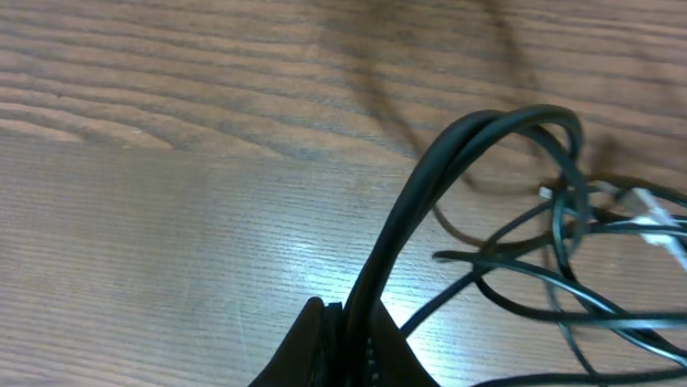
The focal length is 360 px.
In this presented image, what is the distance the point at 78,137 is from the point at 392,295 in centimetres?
23.3

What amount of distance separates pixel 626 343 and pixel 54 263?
398mm

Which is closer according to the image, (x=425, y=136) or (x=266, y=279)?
(x=425, y=136)

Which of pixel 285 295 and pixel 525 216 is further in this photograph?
pixel 285 295

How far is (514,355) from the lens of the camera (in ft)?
0.798

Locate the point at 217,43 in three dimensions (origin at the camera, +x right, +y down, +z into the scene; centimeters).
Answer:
(-7.8, -9.2, 21.9)

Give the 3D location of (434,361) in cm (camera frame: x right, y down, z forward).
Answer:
(6.3, 11.6, 24.8)

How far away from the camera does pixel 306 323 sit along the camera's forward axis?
0.255 feet

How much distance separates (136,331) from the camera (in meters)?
0.259

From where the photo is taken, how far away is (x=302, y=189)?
9.14 inches

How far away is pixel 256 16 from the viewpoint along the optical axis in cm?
21.5

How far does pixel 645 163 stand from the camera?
0.706ft

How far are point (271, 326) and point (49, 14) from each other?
0.246 meters

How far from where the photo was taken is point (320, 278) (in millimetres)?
242

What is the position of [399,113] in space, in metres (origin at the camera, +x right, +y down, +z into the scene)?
(0.034, -0.049, 0.220)

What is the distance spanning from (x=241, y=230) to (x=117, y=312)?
0.114 m

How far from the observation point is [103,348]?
10.36 inches

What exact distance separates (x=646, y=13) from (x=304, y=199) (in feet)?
0.745

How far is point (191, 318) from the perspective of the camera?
25.4 centimetres

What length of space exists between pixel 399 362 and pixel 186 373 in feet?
0.841

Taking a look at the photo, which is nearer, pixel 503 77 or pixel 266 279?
pixel 503 77
